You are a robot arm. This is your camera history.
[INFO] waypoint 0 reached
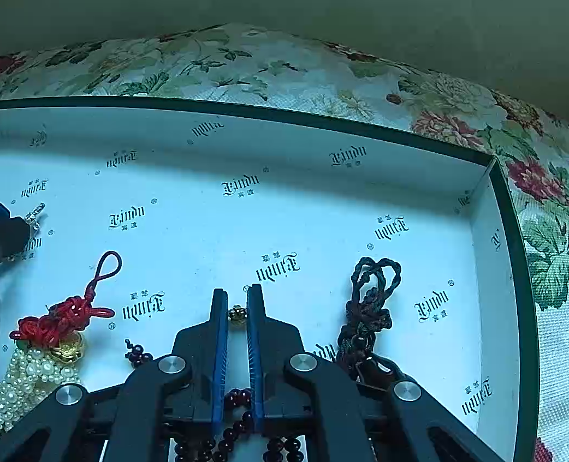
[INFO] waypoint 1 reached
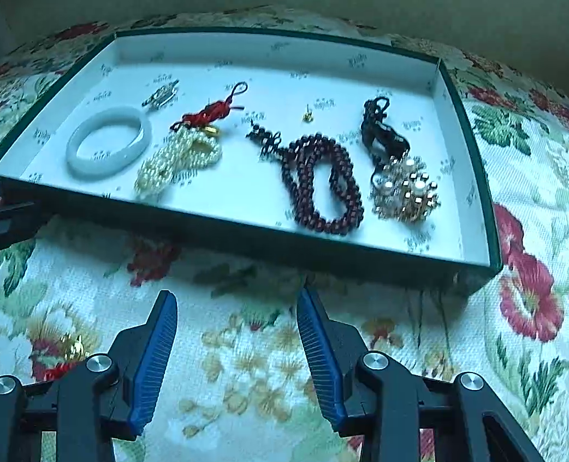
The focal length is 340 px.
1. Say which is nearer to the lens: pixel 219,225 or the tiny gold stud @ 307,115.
pixel 219,225
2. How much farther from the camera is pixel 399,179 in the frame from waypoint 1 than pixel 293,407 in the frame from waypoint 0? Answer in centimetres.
12.4 centimetres
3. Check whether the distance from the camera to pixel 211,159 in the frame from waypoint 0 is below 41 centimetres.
yep
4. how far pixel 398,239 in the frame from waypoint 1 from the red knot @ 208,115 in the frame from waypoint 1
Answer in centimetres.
14.6 centimetres
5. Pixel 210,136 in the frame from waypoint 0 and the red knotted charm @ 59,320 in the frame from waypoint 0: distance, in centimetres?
11.3 centimetres
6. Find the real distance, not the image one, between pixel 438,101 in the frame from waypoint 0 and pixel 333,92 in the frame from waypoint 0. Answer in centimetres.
10.7 centimetres
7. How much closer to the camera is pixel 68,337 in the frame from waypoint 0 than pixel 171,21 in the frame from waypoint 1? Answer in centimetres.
29.4 centimetres
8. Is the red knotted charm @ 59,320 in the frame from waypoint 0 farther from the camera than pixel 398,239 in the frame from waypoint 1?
nope
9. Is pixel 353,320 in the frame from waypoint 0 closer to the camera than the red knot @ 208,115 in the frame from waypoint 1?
yep
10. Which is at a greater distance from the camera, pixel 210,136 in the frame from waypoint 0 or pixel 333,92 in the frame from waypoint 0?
pixel 333,92 in the frame from waypoint 0
